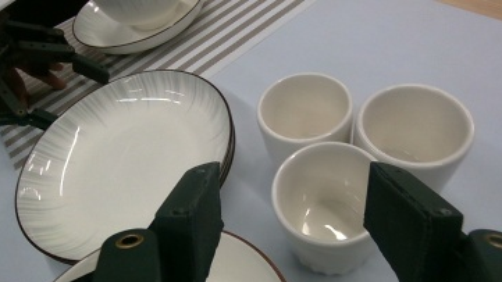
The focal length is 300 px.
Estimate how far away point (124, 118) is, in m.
0.293
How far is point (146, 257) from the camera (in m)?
0.062
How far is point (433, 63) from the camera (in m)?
0.287
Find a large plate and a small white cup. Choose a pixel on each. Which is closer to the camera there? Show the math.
Large plate: pixel (148, 128), depth ≈ 28.5 cm
Small white cup: pixel (145, 14), depth ≈ 35.0 cm
Compare the depths: 28.5 < 35.0
Answer: large plate
